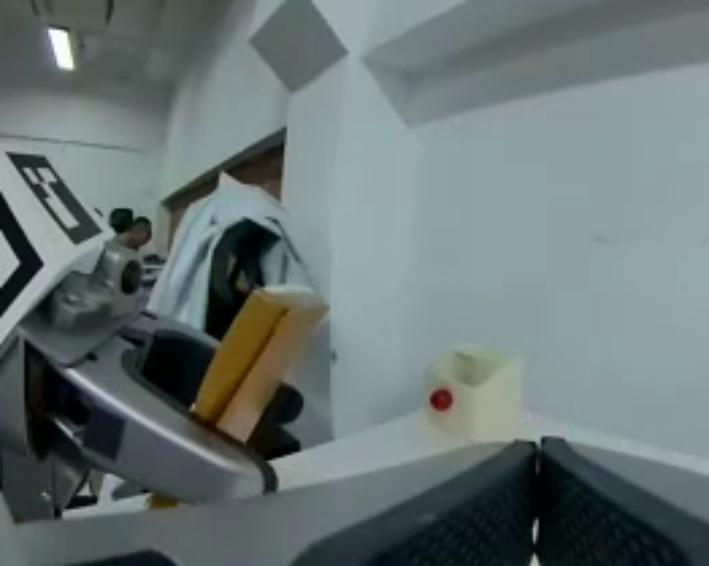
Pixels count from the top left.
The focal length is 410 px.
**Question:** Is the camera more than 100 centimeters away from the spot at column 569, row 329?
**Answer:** nope

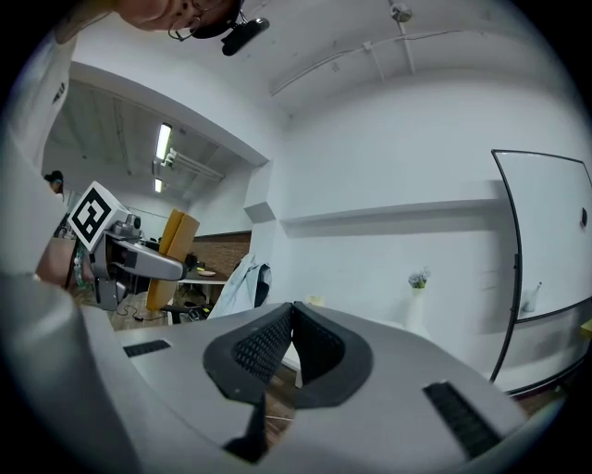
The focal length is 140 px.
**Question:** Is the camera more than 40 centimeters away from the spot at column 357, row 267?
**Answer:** yep

